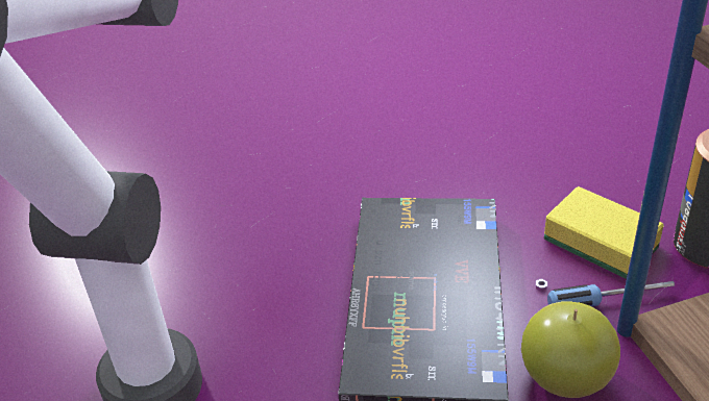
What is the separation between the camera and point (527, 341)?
2.240 ft

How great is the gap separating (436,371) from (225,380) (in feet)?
0.59

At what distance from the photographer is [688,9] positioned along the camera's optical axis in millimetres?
547

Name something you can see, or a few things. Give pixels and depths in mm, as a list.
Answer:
- screwdriver [591, 294]: 760 mm
- sponge [595, 230]: 804 mm
- box [425, 311]: 744 mm

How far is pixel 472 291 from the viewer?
2.492 ft

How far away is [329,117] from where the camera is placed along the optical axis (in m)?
1.03

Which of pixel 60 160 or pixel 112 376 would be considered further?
pixel 112 376

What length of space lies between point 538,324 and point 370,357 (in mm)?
139

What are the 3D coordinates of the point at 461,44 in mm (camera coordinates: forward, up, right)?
(1143, 209, 143)

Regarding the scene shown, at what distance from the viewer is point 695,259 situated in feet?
2.62

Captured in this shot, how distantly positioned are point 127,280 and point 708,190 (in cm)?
49.4

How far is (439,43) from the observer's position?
3.770 feet

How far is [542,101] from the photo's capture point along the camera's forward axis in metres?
1.03

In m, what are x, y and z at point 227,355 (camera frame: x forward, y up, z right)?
(0.752, -0.137, -0.112)

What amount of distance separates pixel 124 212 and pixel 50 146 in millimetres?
90

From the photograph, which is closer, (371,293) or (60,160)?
(60,160)

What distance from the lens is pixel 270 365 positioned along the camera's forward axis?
74.1cm
